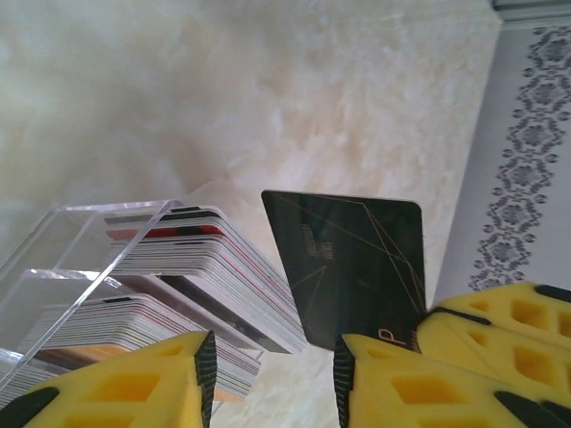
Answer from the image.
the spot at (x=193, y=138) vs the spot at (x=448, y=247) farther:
the spot at (x=448, y=247)
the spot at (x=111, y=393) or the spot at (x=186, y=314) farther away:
the spot at (x=186, y=314)
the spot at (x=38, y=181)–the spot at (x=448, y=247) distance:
24 inches
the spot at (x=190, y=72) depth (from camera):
7 inches
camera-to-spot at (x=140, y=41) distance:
7 inches
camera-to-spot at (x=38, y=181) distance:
6 inches
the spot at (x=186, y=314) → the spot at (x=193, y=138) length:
4 inches
